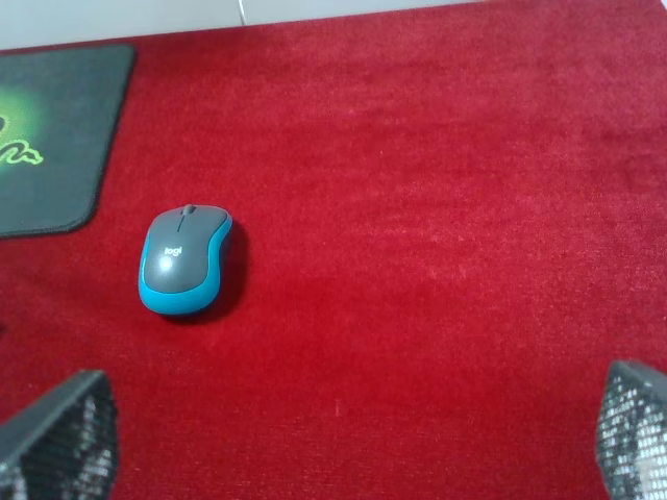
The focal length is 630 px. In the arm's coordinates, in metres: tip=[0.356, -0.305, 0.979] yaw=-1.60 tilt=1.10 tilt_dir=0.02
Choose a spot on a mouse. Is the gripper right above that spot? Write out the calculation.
Mouse: at (186, 239)
Where the gripper would land: below the image
Error right in the image: about -0.123 m
Error up in the image: about 0.231 m
Image right, in the arm's axes = (cos(yaw), sin(yaw)) = (cos(-1.60), sin(-1.60)) = (-0.029, -1.000)
Image up, in the arm's axes = (-sin(yaw), cos(yaw)) = (1.000, -0.029)
Move = error right * image right + error up * image up = -0.123 * (-0.029, -1.000) + 0.231 * (1.000, -0.029) = (0.235, 0.116) m
Target = tip + move = (0.356, -0.305) + (0.235, 0.116) = (0.591, -0.189) m
Length of the move = sqrt(0.235^2 + 0.116^2) = 0.262 m
Lined up (within 0.02 m)? 0.262 >= 0.02, so no
